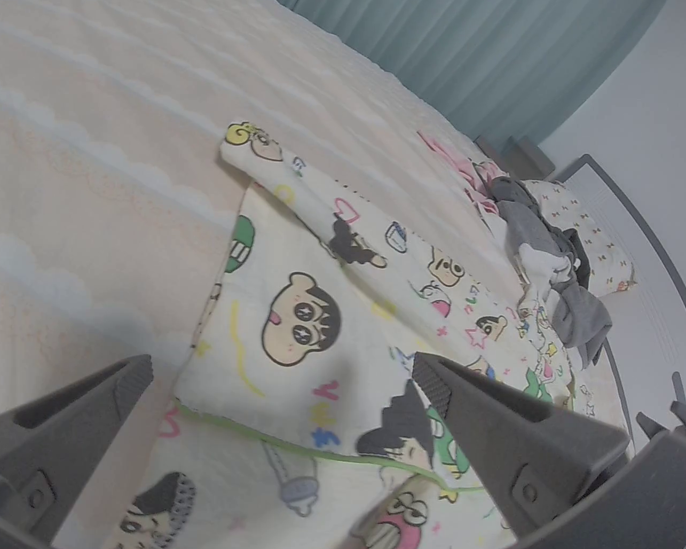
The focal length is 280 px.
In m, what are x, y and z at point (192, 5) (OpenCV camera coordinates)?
(-0.220, -0.423, 0.263)

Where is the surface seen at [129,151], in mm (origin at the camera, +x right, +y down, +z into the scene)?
(-117, -65, 114)

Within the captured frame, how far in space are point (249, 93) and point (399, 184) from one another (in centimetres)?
19.2

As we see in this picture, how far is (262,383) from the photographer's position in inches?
4.26

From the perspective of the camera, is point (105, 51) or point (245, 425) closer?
point (245, 425)

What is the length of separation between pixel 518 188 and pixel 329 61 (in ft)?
1.61

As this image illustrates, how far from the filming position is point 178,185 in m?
0.13

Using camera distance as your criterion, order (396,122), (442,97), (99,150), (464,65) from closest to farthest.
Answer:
(99,150) → (396,122) → (464,65) → (442,97)

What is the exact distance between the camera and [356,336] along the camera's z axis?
0.488 feet

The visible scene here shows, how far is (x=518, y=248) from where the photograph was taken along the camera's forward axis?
18.24 inches

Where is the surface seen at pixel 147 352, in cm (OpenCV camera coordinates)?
(-7.0, 3.2, 8.7)

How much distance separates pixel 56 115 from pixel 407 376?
0.26m

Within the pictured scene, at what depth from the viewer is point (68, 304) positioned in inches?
2.86

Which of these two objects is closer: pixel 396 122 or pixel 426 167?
pixel 426 167

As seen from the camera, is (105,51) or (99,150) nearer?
(99,150)

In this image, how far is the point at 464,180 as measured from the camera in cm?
54.7

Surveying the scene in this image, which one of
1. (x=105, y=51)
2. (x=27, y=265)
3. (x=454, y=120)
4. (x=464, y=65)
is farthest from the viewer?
(x=454, y=120)

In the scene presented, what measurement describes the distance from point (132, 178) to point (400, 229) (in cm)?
20.3

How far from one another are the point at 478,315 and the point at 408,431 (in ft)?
0.54

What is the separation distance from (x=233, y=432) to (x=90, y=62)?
26.4cm

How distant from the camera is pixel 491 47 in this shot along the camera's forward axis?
40.79 inches

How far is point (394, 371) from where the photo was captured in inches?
6.06

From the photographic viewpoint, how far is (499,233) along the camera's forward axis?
0.48 meters
